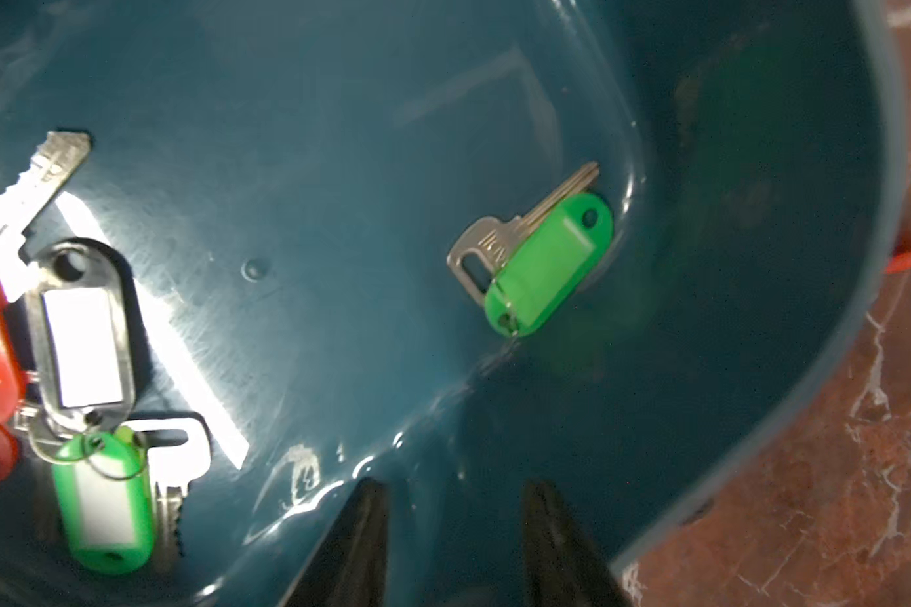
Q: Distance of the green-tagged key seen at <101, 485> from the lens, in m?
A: about 0.125 m
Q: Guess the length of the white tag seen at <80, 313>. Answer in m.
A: about 0.031 m
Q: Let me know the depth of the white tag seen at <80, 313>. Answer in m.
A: about 0.114 m
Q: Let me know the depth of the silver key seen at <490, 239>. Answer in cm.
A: about 13.2 cm
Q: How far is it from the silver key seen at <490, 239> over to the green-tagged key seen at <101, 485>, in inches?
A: about 5.1 in
